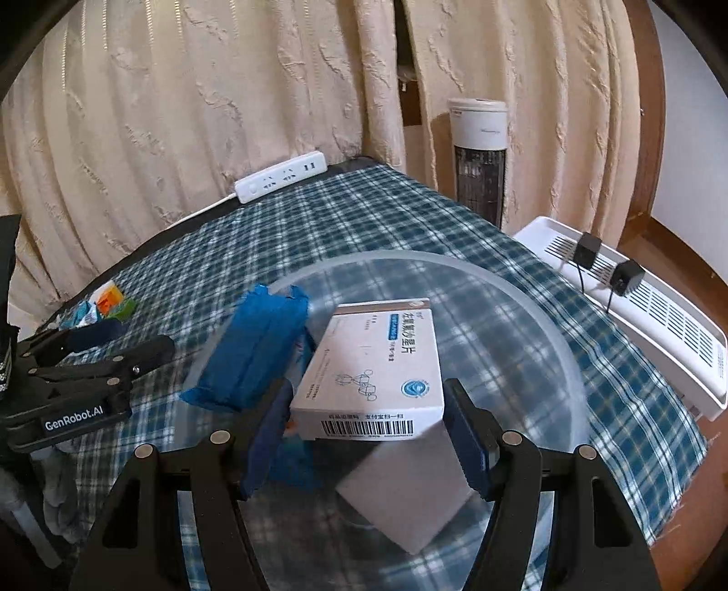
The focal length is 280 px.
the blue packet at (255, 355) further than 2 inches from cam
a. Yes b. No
a
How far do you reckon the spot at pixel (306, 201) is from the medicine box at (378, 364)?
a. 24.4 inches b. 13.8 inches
b
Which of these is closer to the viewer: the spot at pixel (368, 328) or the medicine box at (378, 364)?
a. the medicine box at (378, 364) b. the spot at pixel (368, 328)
a
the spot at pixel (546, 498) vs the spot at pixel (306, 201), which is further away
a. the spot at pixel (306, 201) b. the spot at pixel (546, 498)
a
